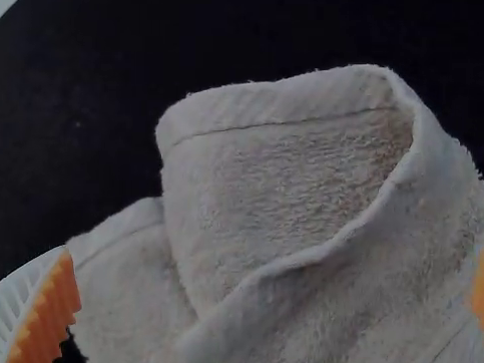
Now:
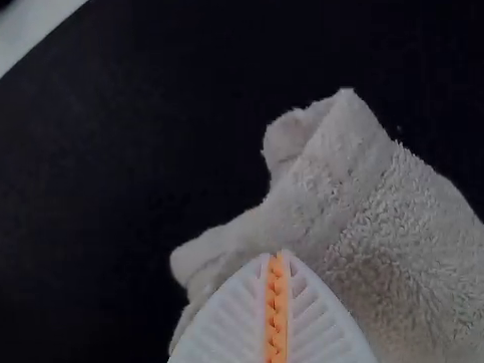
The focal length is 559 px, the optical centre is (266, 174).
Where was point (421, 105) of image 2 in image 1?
hidden
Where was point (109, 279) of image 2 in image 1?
hidden
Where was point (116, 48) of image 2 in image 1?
[19, 65]
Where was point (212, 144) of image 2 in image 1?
[101, 152]
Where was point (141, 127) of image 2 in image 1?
[39, 142]
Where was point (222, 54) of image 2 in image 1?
[110, 58]
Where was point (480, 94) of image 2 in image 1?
hidden
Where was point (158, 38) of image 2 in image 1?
[55, 50]
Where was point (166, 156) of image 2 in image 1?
[60, 169]
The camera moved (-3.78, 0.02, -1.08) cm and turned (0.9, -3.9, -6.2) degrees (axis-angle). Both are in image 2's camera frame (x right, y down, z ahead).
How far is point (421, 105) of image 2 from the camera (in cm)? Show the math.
Same point in image 1: hidden, so can't triangulate
Depth by eye: about 25.9 cm
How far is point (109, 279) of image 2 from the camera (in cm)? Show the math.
Same point in image 1: hidden, so can't triangulate
Depth by eye: about 27.8 cm
